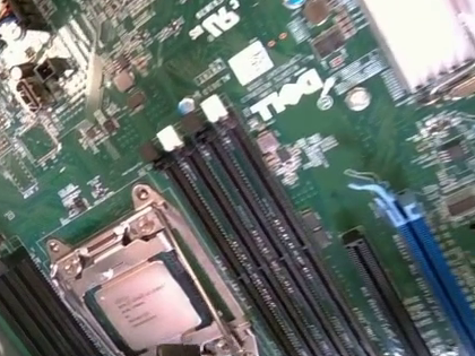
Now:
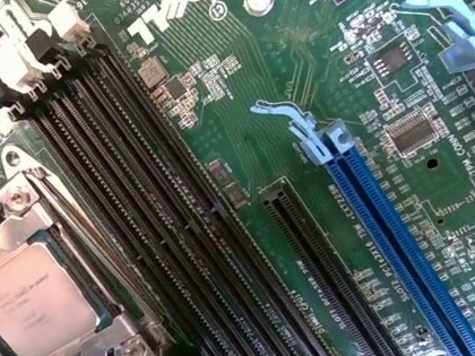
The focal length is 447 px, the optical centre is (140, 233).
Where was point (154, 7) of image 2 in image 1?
[274, 94]
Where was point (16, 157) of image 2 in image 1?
[145, 193]
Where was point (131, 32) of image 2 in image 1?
[253, 110]
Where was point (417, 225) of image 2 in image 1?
[458, 268]
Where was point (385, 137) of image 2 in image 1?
[441, 204]
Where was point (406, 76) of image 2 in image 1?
[462, 163]
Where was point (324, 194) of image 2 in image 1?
[388, 241]
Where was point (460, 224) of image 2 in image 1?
out of view
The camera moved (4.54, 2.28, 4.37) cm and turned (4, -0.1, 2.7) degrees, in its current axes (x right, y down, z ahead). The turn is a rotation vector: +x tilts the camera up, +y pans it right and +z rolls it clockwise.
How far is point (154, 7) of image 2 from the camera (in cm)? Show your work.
In image 1: (274, 94)
Lens distortion: small
With the camera's turn undone = (274, 94) rotated by (-4, 0.1, -2.7) degrees = (266, 121)
Shift in y = 121 − 7 = 114 px
Pixels from centre = 121 − 233 = -112 px
Depth = (focal length × move down − pixels from centre × move ahead) ÷ shift = (447 × 2.28 − (-112) × 4.37) ÷ 114 = (1019.16 − (-489.44)) ÷ 114 = 1508.6 ÷ 114 = 13.2 cm
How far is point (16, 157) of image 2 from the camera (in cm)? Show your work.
In image 1: (145, 193)
Lens distortion: small
With the camera's turn undone = (145, 193) rotated by (-4, 0.1, -2.7) degrees = (145, 224)
Shift in x = 145 − 16 = 129 px
Pixels from centre = 145 − 140 = 5 px
Depth = (focal length × move right − pixels from centre × move ahead) ÷ shift = (447 × 4.54 − 5 × 4.37) ÷ 129 = (2029.38 − 21.85) ÷ 129 = 2007.53 ÷ 129 = 15.6 cm
